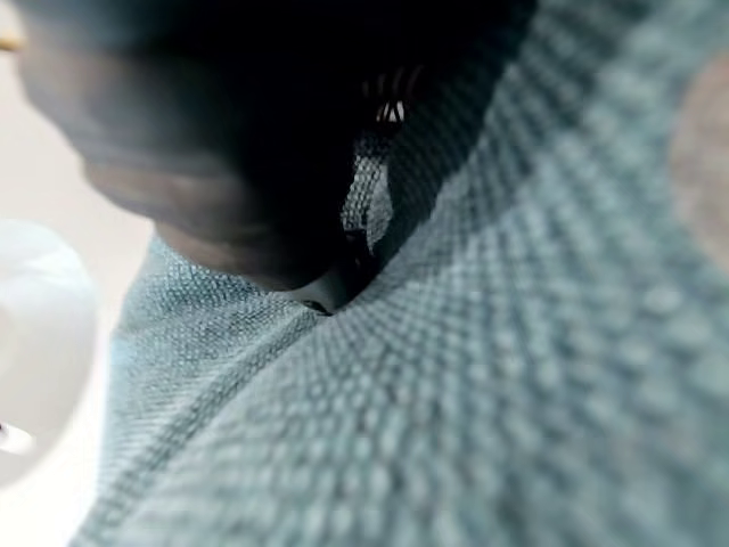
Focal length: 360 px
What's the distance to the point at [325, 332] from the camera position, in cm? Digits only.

8.2

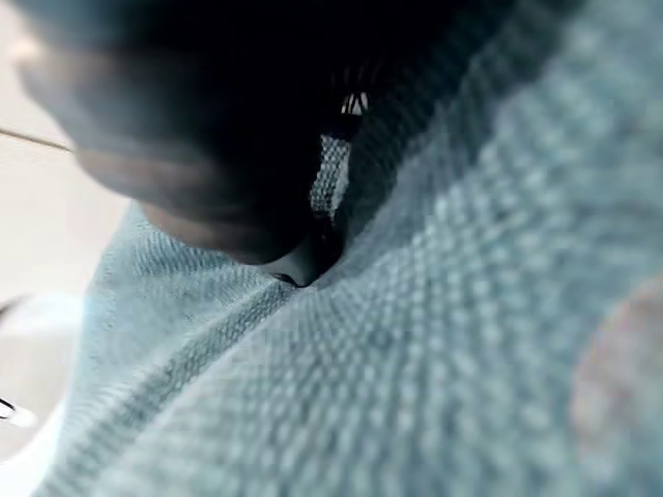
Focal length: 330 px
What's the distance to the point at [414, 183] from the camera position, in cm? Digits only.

6.8

